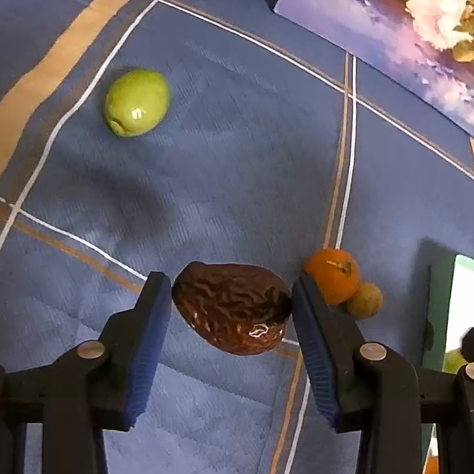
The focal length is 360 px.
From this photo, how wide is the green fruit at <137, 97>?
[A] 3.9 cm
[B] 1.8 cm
A
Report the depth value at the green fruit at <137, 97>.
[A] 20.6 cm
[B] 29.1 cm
A
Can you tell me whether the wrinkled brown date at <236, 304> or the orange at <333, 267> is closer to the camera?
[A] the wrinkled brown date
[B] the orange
A
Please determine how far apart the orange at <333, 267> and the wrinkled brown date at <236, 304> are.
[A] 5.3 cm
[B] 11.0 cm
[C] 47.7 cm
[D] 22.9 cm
B
